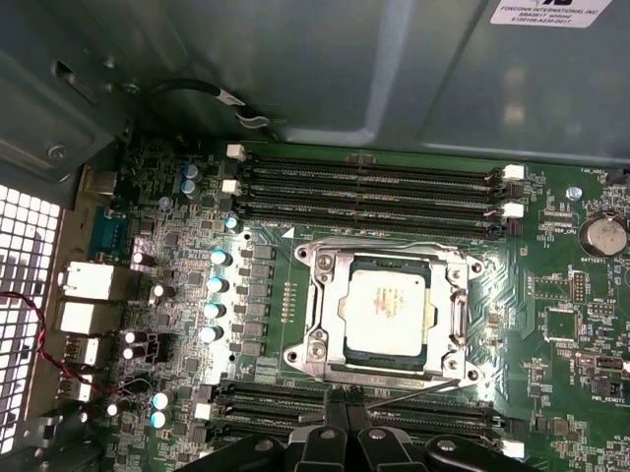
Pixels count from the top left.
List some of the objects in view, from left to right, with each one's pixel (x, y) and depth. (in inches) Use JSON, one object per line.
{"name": "blue capacitor", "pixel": [189, 188], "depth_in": 8.5}
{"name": "black RAM slot", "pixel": [219, 428], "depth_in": 7.6}
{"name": "black RAM slot", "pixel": [226, 386], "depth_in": 7.7}
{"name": "black RAM slot", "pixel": [227, 407], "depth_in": 7.8}
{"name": "black cable", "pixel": [249, 118], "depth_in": 8.1}
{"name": "black RAM slot", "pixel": [281, 399], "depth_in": 7.9}
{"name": "black RAM slot", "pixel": [310, 194], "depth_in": 8.6}
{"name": "black RAM slot", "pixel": [411, 428], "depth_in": 7.7}
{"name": "black RAM slot", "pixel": [417, 190], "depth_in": 8.5}
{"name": "black RAM slot", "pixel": [436, 212], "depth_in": 8.4}
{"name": "black RAM slot", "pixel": [438, 196], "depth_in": 8.4}
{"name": "black RAM slot", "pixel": [444, 416], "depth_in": 7.7}
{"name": "black RAM slot", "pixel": [487, 416], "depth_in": 7.5}
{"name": "black RAM slot", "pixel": [491, 178], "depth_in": 8.3}
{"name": "black RAM slot", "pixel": [495, 232], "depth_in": 7.9}
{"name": "green motherboard", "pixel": [547, 315], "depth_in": 8.1}

